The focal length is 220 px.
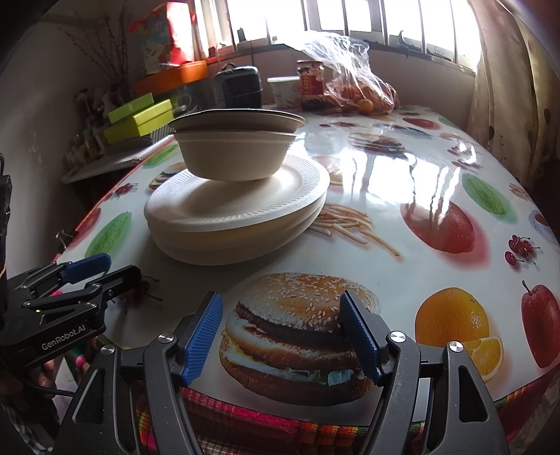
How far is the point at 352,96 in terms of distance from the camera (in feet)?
1.38

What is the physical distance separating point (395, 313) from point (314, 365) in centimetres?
5.8

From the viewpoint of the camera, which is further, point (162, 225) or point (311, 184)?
point (311, 184)

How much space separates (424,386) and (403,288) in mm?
67

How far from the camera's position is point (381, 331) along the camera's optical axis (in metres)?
0.08

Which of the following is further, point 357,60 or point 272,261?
point 357,60

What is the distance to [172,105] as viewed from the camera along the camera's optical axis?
597 mm

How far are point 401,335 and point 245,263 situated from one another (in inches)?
4.51

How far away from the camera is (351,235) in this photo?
16.3cm

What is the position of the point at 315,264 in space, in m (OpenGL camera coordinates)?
(0.025, -0.018, -0.149)

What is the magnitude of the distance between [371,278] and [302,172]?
12.6 centimetres

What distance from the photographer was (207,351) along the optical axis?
0.09m

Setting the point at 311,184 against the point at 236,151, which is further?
the point at 311,184

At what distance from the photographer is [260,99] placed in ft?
1.54

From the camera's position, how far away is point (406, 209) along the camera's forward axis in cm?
17.7

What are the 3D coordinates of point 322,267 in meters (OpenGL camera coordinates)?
(0.030, -0.020, -0.145)

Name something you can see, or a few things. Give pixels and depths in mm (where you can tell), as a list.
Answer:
- bowls (233, 153): 154 mm
- stacked plates (241, 213)

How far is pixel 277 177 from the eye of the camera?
0.21 meters
